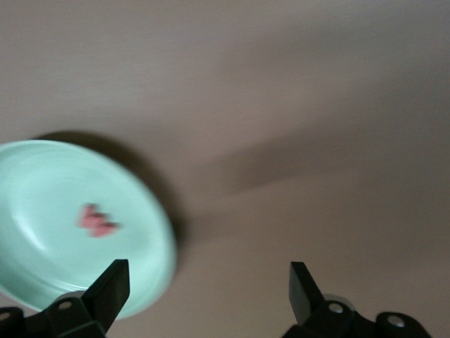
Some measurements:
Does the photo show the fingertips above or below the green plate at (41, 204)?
Below
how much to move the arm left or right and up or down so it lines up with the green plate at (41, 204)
Left: 17.3cm and up: 2.1cm
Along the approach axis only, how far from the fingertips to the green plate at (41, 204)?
10.4cm
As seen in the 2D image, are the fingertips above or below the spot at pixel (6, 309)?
Above
